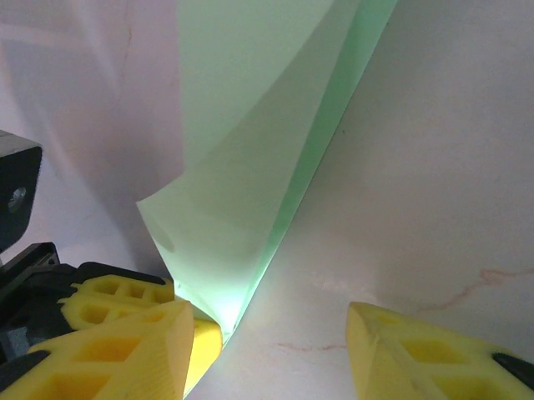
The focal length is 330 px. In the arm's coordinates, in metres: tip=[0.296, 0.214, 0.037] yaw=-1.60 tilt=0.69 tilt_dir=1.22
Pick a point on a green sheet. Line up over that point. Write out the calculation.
Green sheet: at (271, 71)
Where the gripper would land: (314, 282)
Error right in the image ≈ -0.018 m
Error up in the image ≈ 0.070 m
Image right, in the arm's axes = (cos(yaw), sin(yaw)) = (cos(-1.60), sin(-1.60)) = (-0.029, -1.000)
Image up, in the arm's axes = (-sin(yaw), cos(yaw)) = (1.000, -0.029)
Move = error right × image right + error up × image up = -0.018 × (-0.029, -1.000) + 0.070 × (1.000, -0.029) = (0.071, 0.016) m
Target = tip + move = (0.296, 0.214) + (0.071, 0.016) = (0.367, 0.230) m
Length of the move = √(0.071² + 0.016²) = 0.073 m
Lined up before the move (within 0.02 m)? 0.073 ≥ 0.02, so no
